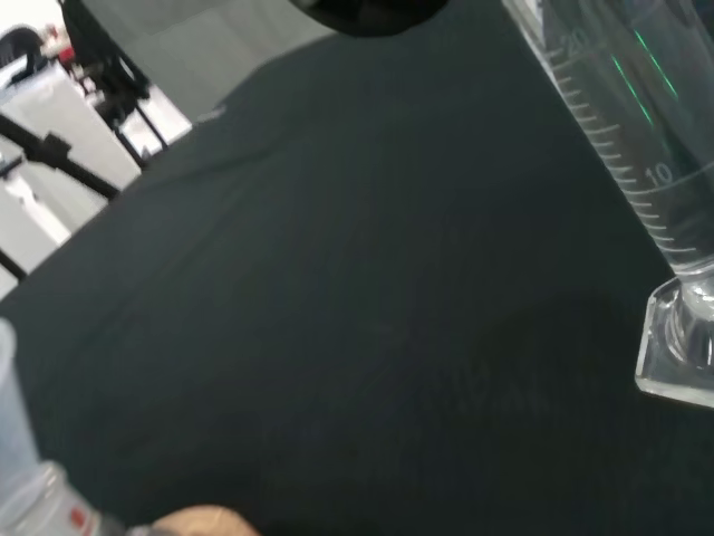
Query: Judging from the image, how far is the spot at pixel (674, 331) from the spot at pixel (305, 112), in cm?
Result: About 51.2 cm.
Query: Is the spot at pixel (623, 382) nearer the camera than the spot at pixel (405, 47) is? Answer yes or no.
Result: Yes.
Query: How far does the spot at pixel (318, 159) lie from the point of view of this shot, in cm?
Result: About 55.1 cm.
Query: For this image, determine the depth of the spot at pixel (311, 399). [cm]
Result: About 30.9 cm.
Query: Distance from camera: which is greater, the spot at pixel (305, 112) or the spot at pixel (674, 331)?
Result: The spot at pixel (305, 112).
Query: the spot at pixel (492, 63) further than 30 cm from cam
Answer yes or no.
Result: Yes.
